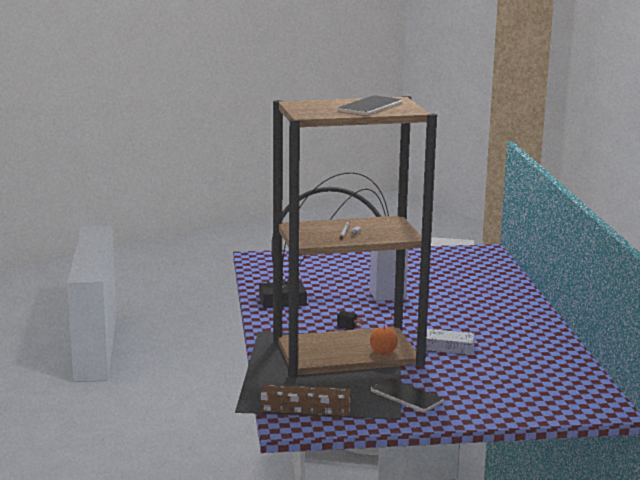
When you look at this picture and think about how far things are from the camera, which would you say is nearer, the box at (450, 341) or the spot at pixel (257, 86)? The box at (450, 341)
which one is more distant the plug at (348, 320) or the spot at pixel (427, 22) The spot at pixel (427, 22)
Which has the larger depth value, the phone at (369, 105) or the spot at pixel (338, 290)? The spot at pixel (338, 290)
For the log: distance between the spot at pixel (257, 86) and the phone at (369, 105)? About 11.7 ft
